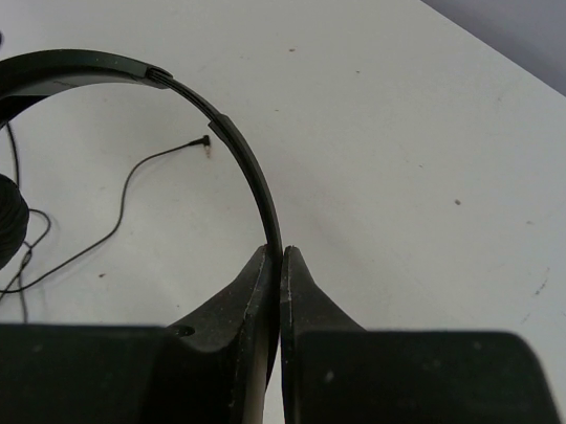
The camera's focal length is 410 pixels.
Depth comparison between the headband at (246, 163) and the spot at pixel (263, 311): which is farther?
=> The headband at (246, 163) is the farther one.
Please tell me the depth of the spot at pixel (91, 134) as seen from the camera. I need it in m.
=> Maybe 0.478m.
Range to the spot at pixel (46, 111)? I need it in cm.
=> Depth: 49.7cm.
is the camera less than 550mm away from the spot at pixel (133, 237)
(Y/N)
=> Y
